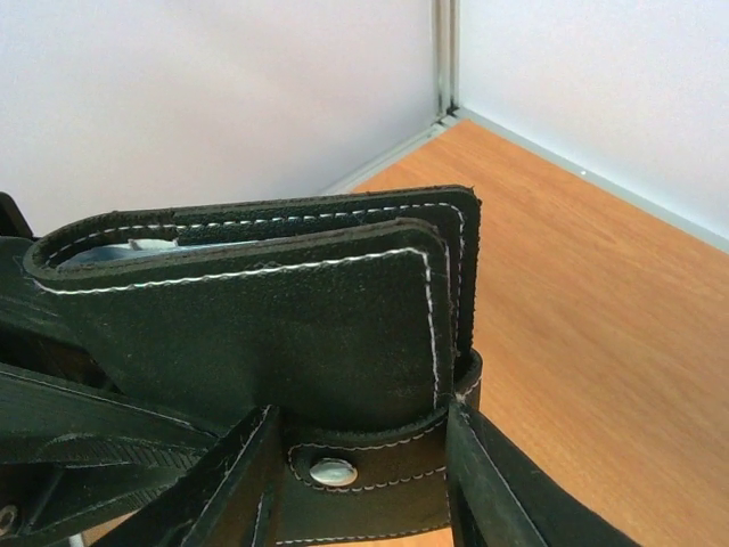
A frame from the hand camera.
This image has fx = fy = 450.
Input: Along the viewing direction, how far away is the spot at 280,106?
Output: 60 cm
Input: The spot at 589,305 nearer to the lens than the spot at 207,309?
Output: no
Input: Camera-to-spot at 696,357 range?
Output: 43 cm
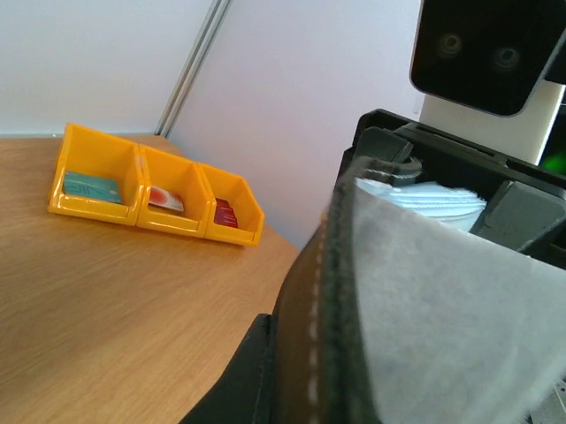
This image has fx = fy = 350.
Input: Along the viewing direction, how far away is the spot at 549,235?
Output: 12 cm
Input: The spot at 371,140 nearer to the lens than the spot at 273,356?
Output: no
Input: Camera-to-spot at 43,347 range?
Output: 36 cm
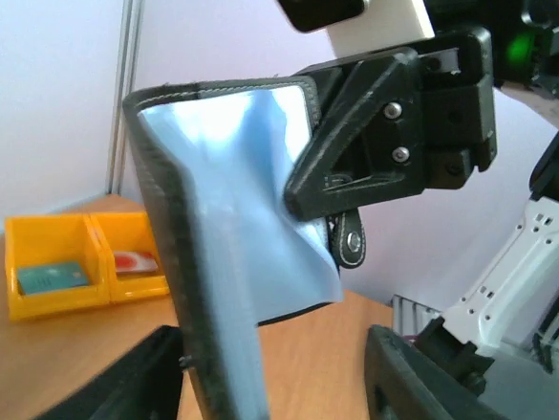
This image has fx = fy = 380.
Input: Along the viewing direction, how far away is the spot at 27,240?
Output: 58 cm
Input: The spot at 547,17 nearer to the lens than the spot at 501,406?
Output: yes
Input: Camera-to-spot at 373,279 range?
Output: 82 cm
